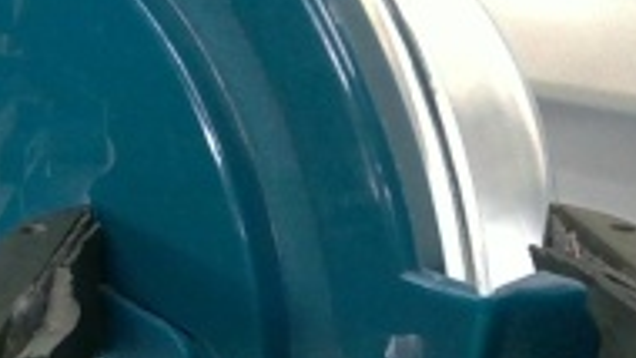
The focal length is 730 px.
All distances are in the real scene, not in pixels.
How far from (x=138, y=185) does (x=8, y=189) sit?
44mm

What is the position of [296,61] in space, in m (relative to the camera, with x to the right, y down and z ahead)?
(-0.002, -0.012, 0.073)

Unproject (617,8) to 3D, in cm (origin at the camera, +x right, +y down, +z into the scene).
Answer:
(10.4, -5.9, 26.6)

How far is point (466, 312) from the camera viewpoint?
65 millimetres

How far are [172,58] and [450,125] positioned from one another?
0.106 ft

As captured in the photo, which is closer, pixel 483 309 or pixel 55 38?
pixel 483 309

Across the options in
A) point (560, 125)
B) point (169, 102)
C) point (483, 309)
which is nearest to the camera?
point (483, 309)

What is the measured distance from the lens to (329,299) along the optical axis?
0.075 metres

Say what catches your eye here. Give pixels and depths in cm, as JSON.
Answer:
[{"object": "lid", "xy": [135, 148], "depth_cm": 9.0}]

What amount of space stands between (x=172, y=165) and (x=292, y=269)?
0.78 inches

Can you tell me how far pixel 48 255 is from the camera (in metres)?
0.082

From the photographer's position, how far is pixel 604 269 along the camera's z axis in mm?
84

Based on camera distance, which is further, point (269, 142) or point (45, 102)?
point (45, 102)

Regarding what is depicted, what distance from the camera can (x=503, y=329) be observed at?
66 mm

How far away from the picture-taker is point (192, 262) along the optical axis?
86 millimetres

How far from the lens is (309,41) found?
2.83 inches

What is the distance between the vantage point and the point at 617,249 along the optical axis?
0.085m
